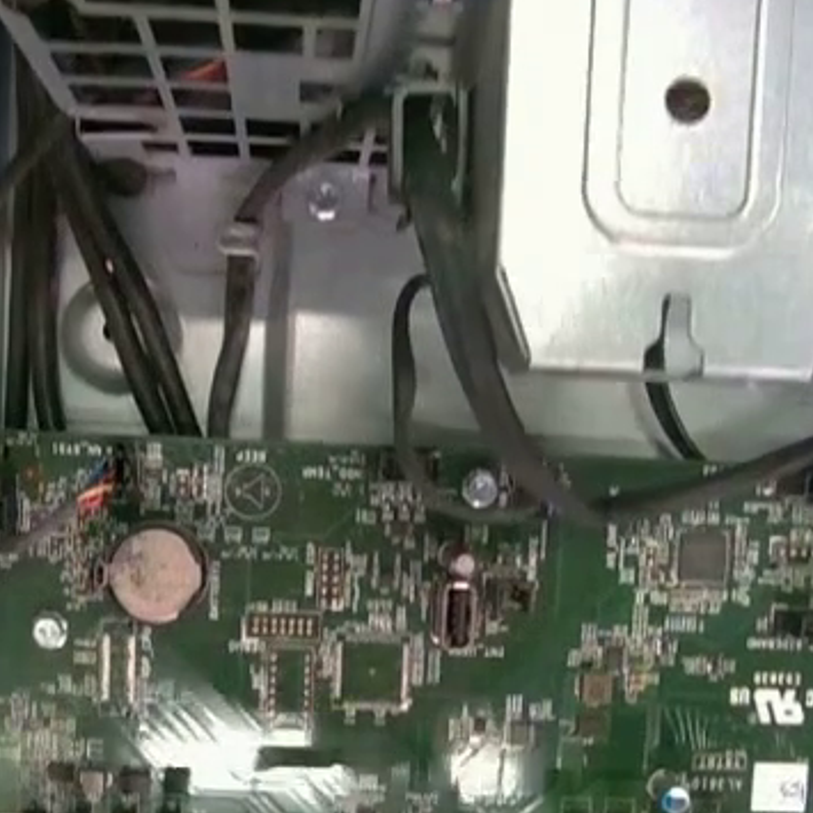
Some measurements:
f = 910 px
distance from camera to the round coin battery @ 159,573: 199 millimetres
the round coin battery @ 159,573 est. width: 22 millimetres
